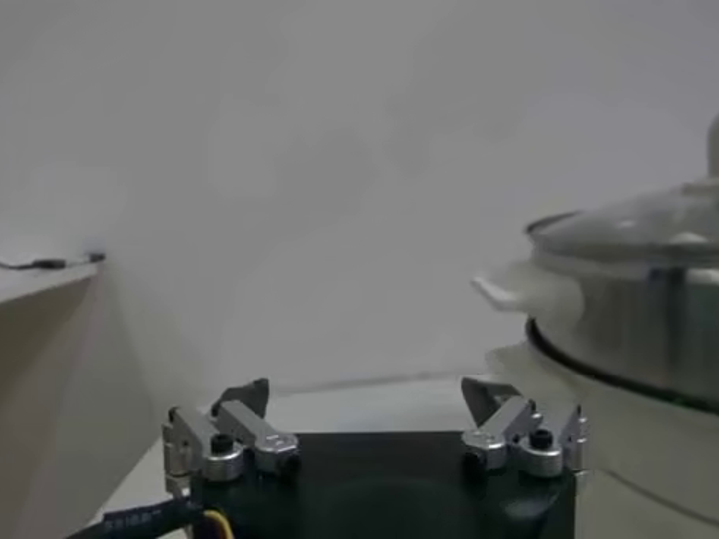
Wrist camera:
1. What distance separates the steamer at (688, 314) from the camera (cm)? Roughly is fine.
21
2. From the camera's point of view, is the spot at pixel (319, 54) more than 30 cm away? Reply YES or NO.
YES
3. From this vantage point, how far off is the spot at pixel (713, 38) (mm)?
587
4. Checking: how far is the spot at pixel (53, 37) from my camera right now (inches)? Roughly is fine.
23
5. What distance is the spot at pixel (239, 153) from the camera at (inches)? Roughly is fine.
24
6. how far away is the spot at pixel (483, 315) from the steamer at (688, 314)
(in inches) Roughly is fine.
17
